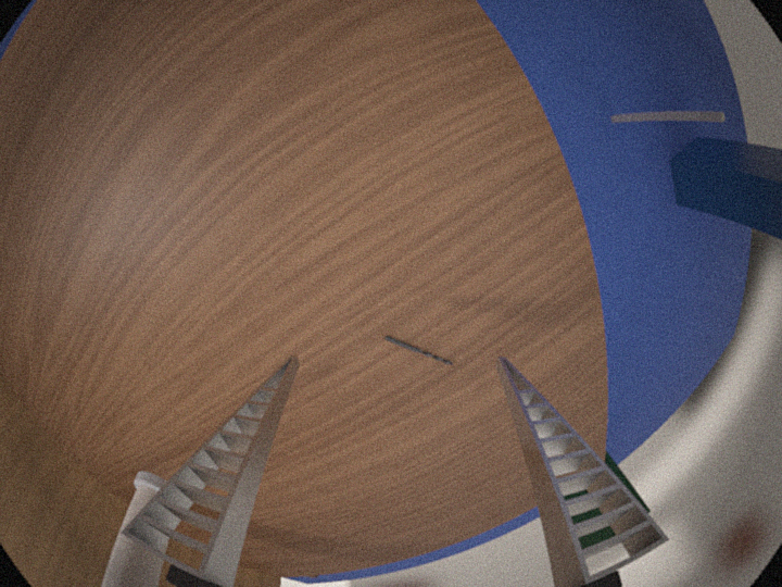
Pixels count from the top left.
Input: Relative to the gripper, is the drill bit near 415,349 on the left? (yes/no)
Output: No
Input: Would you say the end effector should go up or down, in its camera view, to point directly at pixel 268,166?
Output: Up
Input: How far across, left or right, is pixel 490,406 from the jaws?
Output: Right 0.092 m
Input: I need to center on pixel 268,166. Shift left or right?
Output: Left
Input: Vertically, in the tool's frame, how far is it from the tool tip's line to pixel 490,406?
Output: Down 0.131 m
